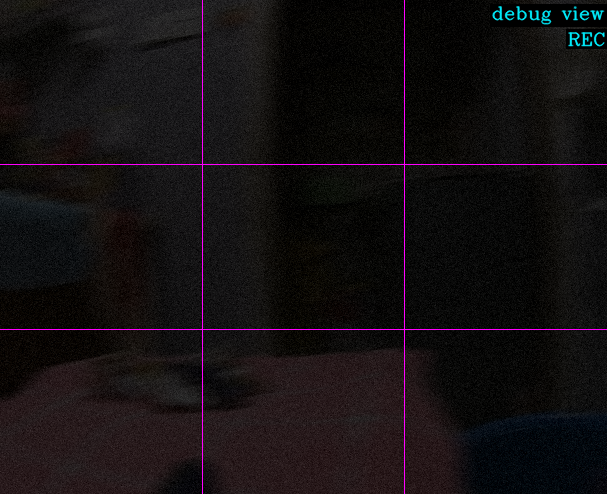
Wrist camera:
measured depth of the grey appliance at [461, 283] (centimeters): 129
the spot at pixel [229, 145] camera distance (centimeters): 100
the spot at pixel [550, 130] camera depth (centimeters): 95
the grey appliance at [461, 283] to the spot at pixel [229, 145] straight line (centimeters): 79
